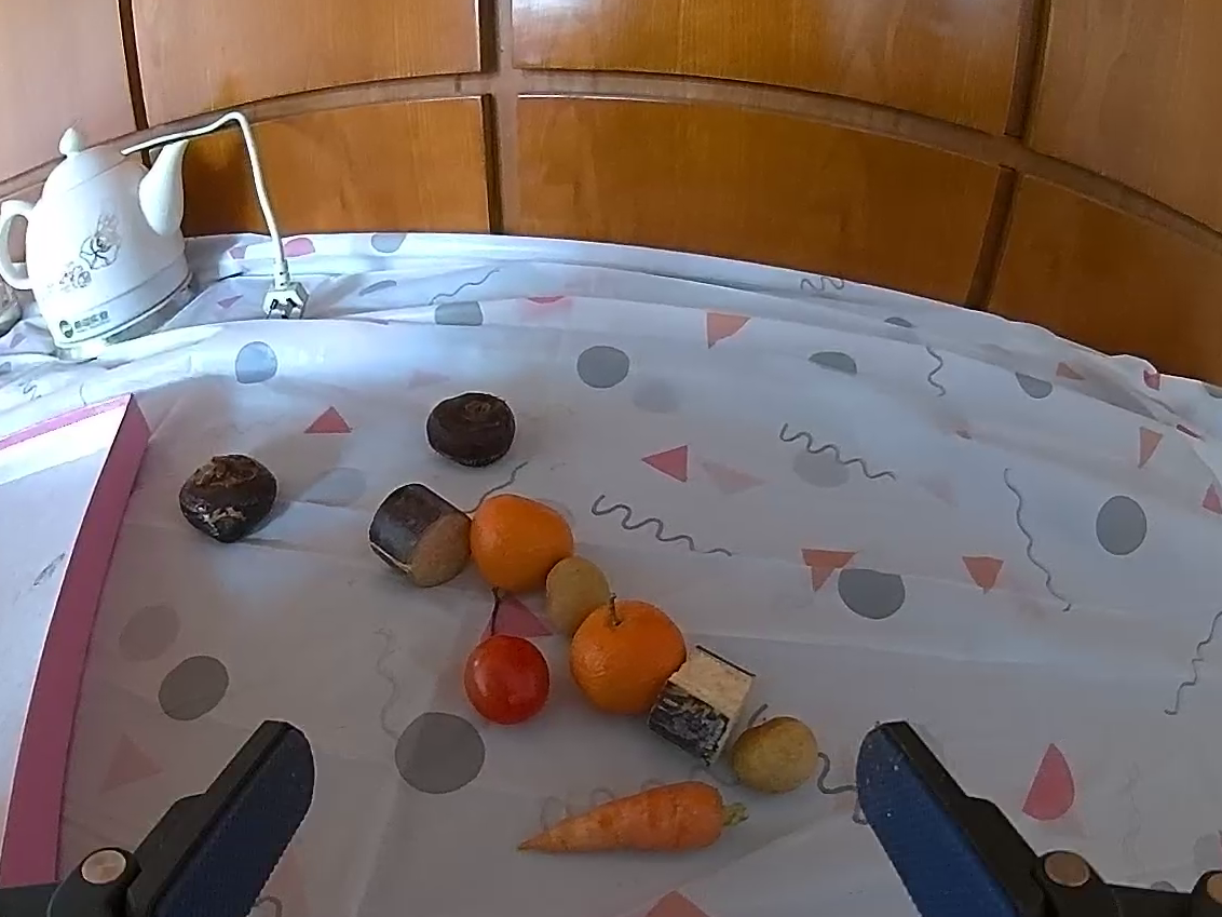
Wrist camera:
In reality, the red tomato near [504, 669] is 2.8 centimeters wide.
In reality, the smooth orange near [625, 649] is 3.3 centimeters wide.
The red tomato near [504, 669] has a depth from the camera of 21.5 centimeters.
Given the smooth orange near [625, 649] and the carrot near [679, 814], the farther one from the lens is the smooth orange.
